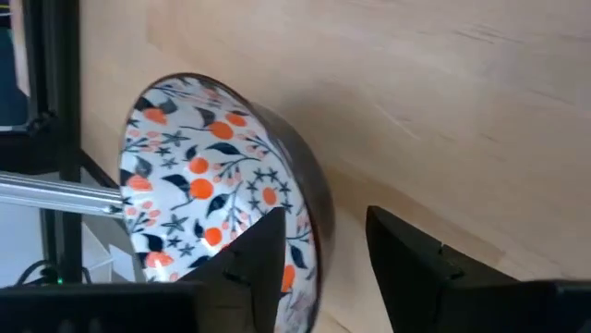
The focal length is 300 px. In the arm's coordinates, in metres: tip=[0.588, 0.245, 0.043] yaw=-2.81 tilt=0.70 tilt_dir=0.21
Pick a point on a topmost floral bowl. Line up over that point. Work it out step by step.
Topmost floral bowl: pixel (183, 192)
Where the gripper would land: (375, 191)
Offset right in the picture ≈ -0.088 m
Offset up in the picture ≈ -0.009 m
Picture right, in the arm's axes = (cos(yaw), sin(yaw)) = (cos(-2.81), sin(-2.81)) = (-0.946, -0.326)
Picture up, in the arm's axes = (-sin(yaw), cos(yaw)) = (0.326, -0.946)
Move = offset right × picture right + offset up × picture up = -0.088 × (-0.946, -0.326) + (-0.009) × (0.326, -0.946) = (0.080, 0.037) m
Goal = tip + move = (0.588, 0.245) + (0.080, 0.037) = (0.668, 0.282) m
Distance to move = √(0.080² + 0.037²) = 0.088 m
Lined up already (within 0.02 m)? 0.088 ≥ 0.02, so no
